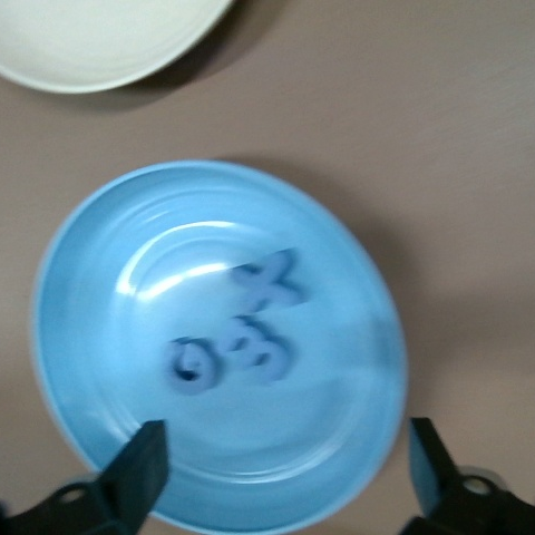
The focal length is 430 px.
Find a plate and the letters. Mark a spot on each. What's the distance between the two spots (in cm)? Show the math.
Plate: pixel (93, 447), depth ≈ 23.1 cm
Letters: pixel (252, 334), depth ≈ 21.7 cm
Difference across the image ≈ 10.9 cm
Depth difference = 23.1 − 21.7 = 1.4 cm
Straight-line distance = √(difference across the image² + depth difference²) = √(10.9² + 1.4²) = 11.0 cm
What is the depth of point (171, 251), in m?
0.222
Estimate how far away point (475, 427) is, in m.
0.210
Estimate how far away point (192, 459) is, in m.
0.238
